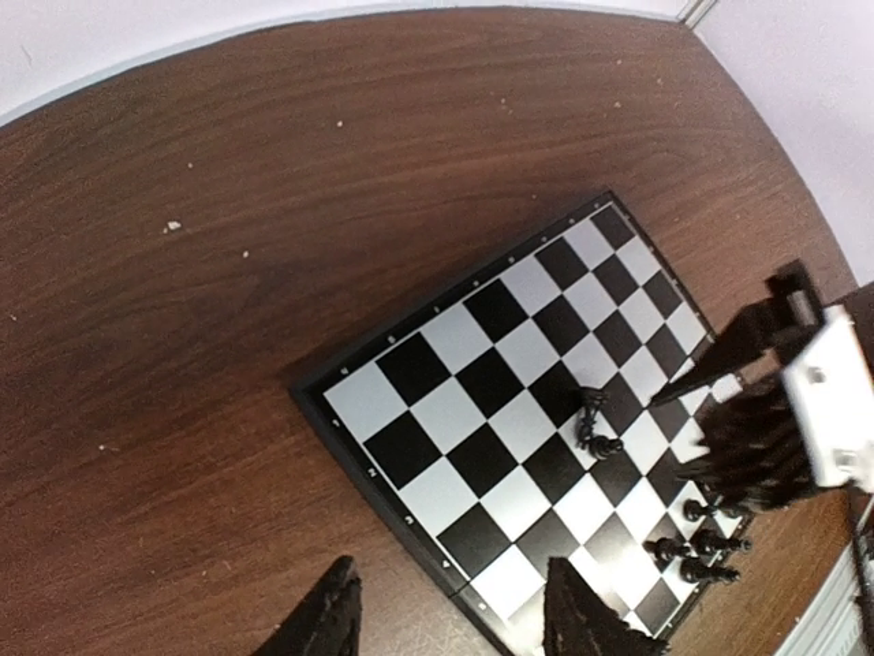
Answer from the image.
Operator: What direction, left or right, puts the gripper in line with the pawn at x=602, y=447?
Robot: The lateral correction needed for the pawn at x=602, y=447 is to the right.
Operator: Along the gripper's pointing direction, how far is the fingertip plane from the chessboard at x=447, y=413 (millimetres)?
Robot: The axial distance from the jaws to the chessboard at x=447, y=413 is 148 mm.
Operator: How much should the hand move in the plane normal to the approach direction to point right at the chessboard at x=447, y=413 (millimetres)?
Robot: To center the chessboard at x=447, y=413 on the tool axis, the gripper moves 4 mm to the left and 52 mm down.
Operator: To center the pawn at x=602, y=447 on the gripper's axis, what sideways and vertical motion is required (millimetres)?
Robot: To center the pawn at x=602, y=447 on the tool axis, the gripper moves 88 mm to the right and 77 mm down.
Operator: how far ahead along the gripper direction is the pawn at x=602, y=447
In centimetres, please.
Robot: To be level with the pawn at x=602, y=447, the gripper must still advance 14.8 cm.
